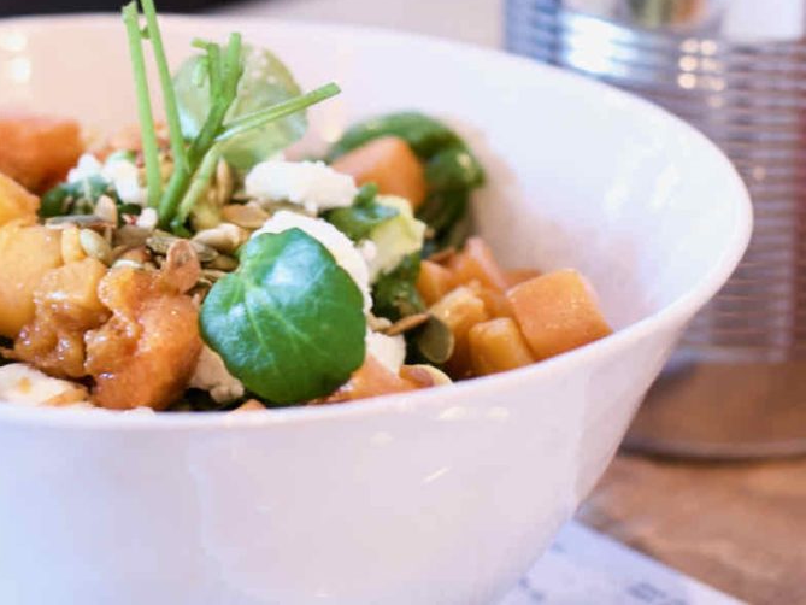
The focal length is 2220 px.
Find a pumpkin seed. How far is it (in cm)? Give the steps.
Location: (171, 240)
Endpoints: (147, 239), (218, 254)
Size in pixels = sqrt((218 - 147)^2 + (254 - 239)^2) = 73 px
Actual size ≈ 1.2 cm
Depth = focal length * actual size / size in pixels = 2220 * 1.2 / 73 = 36.5 cm
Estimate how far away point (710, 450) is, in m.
0.43
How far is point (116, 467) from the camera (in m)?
0.30
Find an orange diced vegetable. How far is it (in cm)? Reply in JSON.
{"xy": [4, 144], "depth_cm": 41.9}
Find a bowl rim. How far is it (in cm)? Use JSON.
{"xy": [189, 418], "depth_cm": 29.6}
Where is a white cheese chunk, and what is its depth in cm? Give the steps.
Location: (300, 184)
Endpoints: (245, 177), (354, 191)
Size in pixels = sqrt((354 - 245)^2 + (191 - 177)^2) = 110 px
Actual size ≈ 1.9 cm
Depth = focal length * actual size / size in pixels = 2220 * 1.9 / 110 = 38.3 cm
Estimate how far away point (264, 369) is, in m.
0.33
